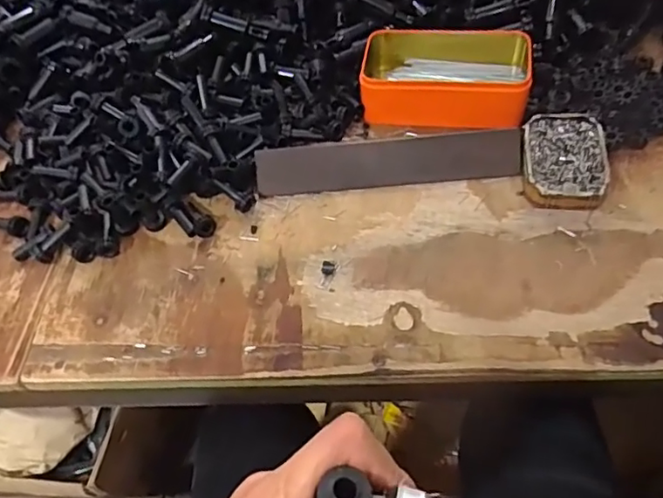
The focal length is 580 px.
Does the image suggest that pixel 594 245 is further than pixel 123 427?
No

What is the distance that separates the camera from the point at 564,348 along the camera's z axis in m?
0.388

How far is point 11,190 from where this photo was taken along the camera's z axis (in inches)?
19.97

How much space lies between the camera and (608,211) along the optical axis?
44.6 cm

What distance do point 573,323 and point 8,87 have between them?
0.544 m

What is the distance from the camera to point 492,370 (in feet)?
1.274

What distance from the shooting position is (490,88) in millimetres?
490

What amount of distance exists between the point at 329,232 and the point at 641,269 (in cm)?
23.1

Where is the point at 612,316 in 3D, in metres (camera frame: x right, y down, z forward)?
(0.193, 0.046, 0.397)

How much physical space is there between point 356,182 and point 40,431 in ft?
2.226

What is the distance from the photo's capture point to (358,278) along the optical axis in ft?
1.438

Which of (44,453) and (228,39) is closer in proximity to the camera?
(228,39)

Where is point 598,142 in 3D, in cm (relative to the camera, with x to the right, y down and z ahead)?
(21.3, -8.4, 46.1)

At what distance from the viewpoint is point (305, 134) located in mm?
518

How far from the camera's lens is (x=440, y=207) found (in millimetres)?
465

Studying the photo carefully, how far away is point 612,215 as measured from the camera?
0.444 metres

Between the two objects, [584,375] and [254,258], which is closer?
[584,375]

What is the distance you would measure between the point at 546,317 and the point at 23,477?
2.761 feet

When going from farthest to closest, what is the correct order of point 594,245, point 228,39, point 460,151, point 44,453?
point 44,453 > point 228,39 > point 460,151 > point 594,245

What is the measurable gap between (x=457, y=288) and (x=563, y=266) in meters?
0.080

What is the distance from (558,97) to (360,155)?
0.177 meters

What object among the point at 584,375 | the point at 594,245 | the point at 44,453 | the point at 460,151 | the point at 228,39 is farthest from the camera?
the point at 44,453

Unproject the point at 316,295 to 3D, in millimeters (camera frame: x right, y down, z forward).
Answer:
(-11, 35, 433)
